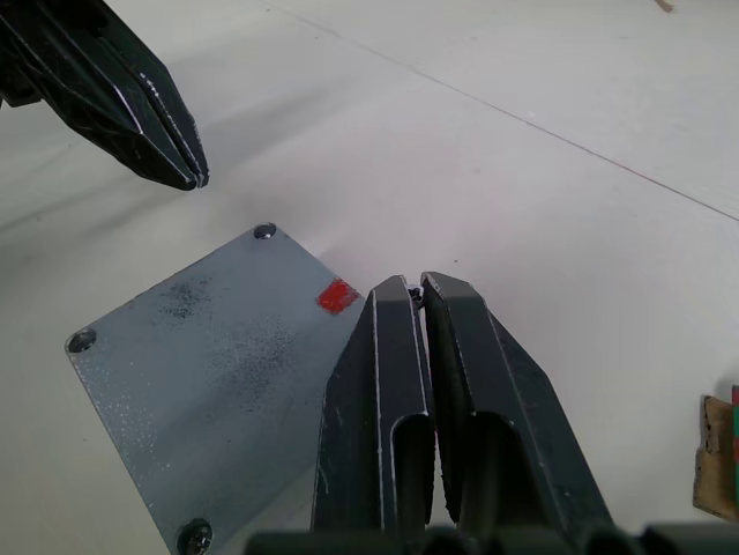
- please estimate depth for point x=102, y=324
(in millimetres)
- 128 millimetres
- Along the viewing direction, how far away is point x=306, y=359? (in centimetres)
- 11.7 centimetres
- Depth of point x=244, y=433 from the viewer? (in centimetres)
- 10.6 centimetres
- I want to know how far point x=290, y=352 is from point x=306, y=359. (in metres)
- 0.005 metres
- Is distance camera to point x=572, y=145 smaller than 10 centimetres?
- No
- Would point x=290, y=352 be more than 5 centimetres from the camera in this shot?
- Yes
